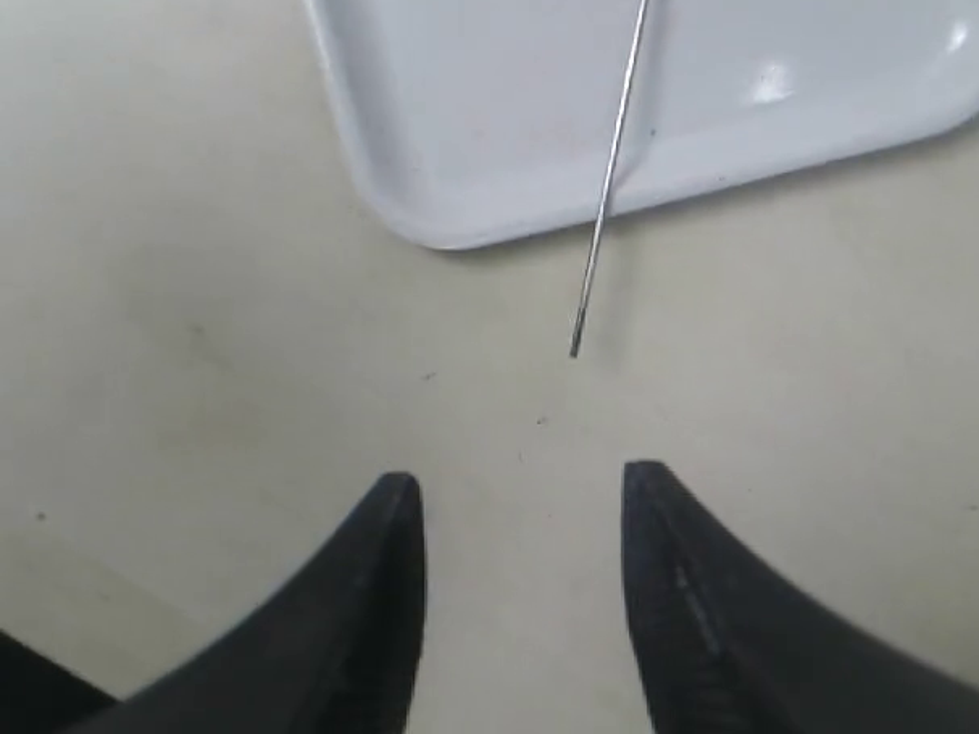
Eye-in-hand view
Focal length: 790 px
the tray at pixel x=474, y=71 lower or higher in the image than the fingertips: higher
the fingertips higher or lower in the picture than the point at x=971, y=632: higher
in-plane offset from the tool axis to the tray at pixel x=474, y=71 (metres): left 0.01, then up 0.06
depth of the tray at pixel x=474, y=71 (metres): 0.24
